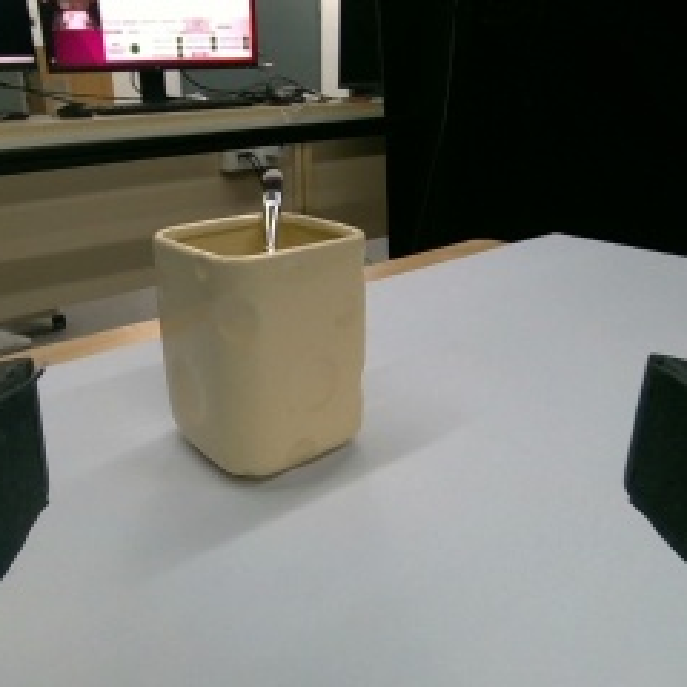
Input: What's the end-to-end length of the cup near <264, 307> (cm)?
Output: about 13.6 cm
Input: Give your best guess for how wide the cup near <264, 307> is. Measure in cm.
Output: about 9.4 cm
